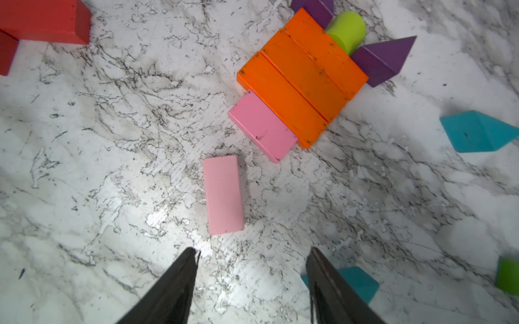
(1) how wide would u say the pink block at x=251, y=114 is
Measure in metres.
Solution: Probably around 0.030 m.
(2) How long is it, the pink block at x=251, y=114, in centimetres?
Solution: Approximately 6.0 cm.
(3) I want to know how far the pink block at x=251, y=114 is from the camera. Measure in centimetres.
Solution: About 15.9 cm from the camera.
